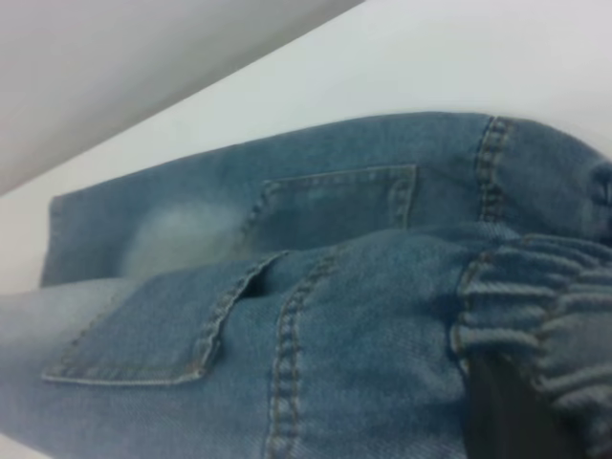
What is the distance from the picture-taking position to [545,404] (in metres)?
0.100

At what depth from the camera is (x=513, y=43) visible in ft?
0.983

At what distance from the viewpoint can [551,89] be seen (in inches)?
11.14

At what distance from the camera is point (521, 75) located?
0.963 feet

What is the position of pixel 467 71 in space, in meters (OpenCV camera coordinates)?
(0.089, -0.088, 0.314)

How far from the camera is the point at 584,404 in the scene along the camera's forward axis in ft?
0.322

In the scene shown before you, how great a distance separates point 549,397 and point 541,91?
221 millimetres

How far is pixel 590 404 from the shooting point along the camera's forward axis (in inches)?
3.85

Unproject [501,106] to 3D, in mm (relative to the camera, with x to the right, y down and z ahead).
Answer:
(102, -65, 297)

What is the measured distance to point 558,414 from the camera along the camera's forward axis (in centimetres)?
9.7

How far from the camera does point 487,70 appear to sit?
306 millimetres

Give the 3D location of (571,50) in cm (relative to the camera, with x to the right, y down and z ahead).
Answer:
(12.9, -8.8, 28.0)

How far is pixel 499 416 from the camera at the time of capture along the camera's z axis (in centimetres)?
9.6
